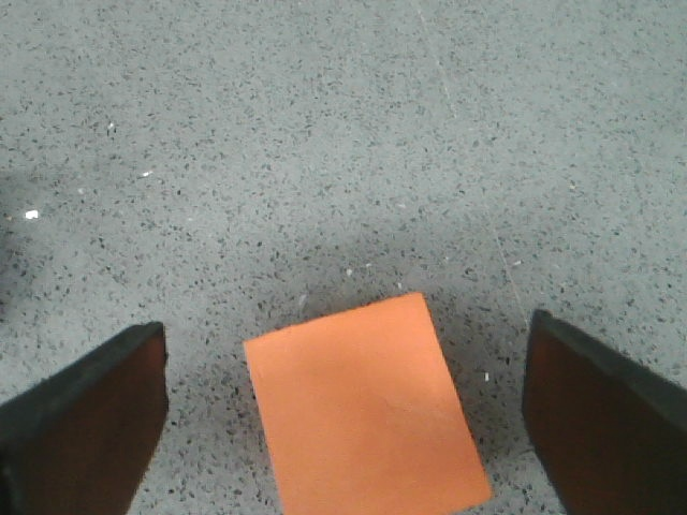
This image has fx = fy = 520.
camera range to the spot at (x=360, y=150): 10.3 inches
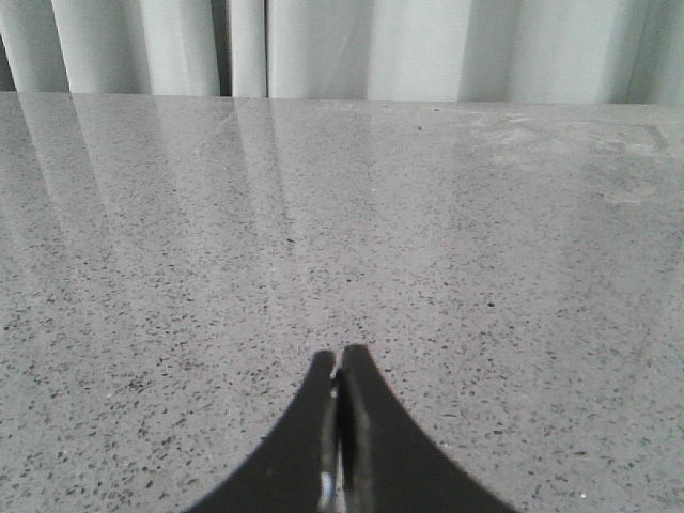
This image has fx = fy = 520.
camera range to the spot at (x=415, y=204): 14.8 inches
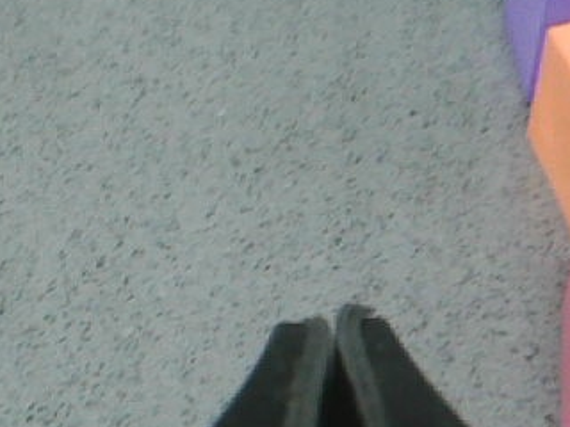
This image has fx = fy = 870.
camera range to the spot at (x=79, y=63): 16.3 inches
